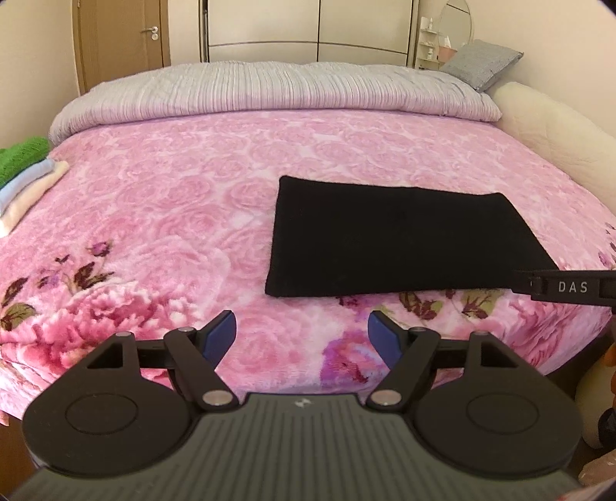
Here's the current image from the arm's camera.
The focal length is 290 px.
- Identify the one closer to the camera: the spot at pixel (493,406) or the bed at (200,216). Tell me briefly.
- The spot at pixel (493,406) is nearer the lens.
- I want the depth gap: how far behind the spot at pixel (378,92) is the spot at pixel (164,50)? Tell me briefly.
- About 74.6 cm further away.
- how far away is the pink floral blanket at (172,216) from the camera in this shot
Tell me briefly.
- About 42.7 cm from the camera.
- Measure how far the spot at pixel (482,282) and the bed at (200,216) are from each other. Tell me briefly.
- It's about 41.9 cm.
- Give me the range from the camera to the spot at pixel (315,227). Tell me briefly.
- Its depth is about 36.4 cm.
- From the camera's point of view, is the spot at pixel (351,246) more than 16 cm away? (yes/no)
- Yes
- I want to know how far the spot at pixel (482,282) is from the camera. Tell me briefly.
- Roughly 30.6 cm.
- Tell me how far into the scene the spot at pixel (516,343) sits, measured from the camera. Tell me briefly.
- Depth: 29.5 cm.
